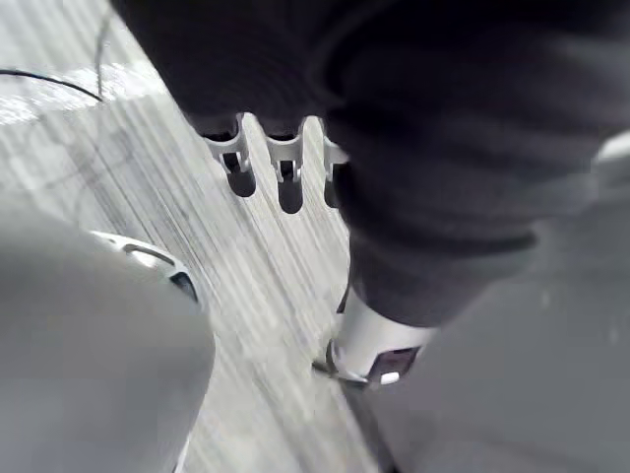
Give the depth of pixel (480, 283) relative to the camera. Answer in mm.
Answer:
The depth of pixel (480, 283) is 70 mm.
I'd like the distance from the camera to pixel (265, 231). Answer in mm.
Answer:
Along the camera's viewing axis, pixel (265, 231) is 630 mm out.
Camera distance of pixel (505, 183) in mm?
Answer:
Along the camera's viewing axis, pixel (505, 183) is 52 mm out.
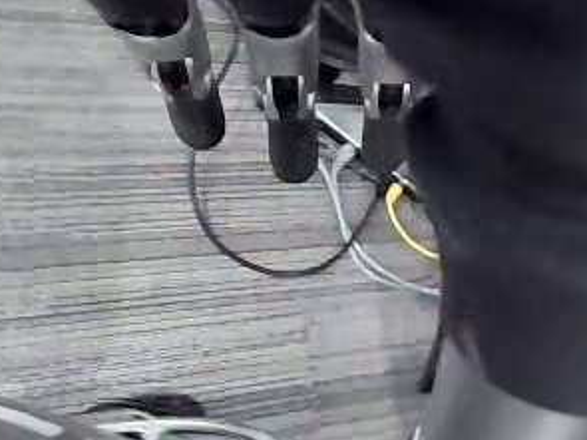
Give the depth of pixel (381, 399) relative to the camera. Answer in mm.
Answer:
The depth of pixel (381, 399) is 602 mm.
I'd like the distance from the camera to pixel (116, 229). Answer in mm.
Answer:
Along the camera's viewing axis, pixel (116, 229) is 607 mm out.
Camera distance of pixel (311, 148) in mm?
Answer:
Along the camera's viewing axis, pixel (311, 148) is 203 mm out.
